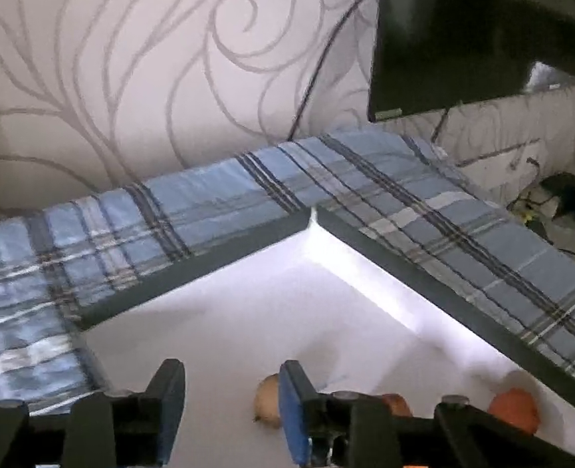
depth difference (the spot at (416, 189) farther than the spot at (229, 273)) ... 124 mm
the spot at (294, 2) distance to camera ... 532 mm
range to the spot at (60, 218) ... 344 mm
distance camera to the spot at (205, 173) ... 417 mm
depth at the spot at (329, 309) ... 301 mm
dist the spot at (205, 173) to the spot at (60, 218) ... 128 mm
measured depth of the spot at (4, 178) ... 451 mm
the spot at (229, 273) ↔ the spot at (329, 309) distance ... 65 mm
